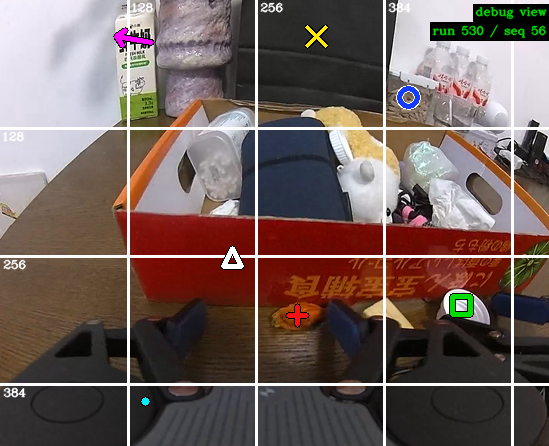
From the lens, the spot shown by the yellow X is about 0.385 m away.
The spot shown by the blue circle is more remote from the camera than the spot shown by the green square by 0.289 m.
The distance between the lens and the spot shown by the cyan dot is 0.049 m.
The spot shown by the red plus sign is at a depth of 0.154 m.
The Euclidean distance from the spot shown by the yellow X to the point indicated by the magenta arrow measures 0.341 m.
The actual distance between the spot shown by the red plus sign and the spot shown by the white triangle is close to 0.051 m.
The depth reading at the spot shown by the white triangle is 0.138 m.
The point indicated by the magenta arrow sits 0.362 m from the camera.
